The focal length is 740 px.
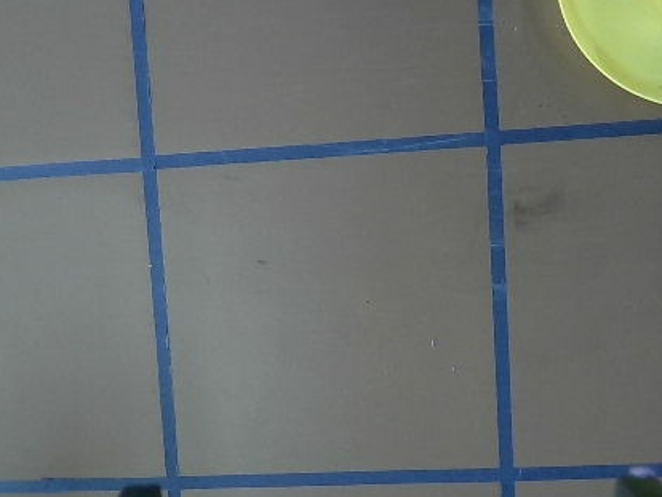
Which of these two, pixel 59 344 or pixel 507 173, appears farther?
pixel 59 344

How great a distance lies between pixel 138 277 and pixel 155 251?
0.02 metres

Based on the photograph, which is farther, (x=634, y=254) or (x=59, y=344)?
(x=59, y=344)

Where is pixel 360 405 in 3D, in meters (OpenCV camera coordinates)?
(0.021, 0.113, 0.539)

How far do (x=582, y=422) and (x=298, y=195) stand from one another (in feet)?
0.84

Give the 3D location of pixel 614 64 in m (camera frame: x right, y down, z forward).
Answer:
(0.189, -0.122, 0.487)

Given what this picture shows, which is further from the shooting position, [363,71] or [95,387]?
[95,387]

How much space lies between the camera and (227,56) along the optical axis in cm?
51.6

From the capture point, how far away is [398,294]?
1.725 ft

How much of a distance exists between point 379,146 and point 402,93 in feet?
0.13

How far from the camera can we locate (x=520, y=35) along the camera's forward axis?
496mm

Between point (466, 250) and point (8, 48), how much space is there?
359mm

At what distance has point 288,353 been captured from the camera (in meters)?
0.54

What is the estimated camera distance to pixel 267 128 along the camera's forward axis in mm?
520

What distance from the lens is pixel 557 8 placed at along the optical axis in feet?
1.61

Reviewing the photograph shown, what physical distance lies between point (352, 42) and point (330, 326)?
0.660 ft

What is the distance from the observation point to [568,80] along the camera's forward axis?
0.50 meters

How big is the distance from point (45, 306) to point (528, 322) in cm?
35.2

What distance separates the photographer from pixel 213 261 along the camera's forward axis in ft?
1.76

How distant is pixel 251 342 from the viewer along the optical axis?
54.1cm

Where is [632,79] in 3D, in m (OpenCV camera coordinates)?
(0.199, -0.112, 0.485)
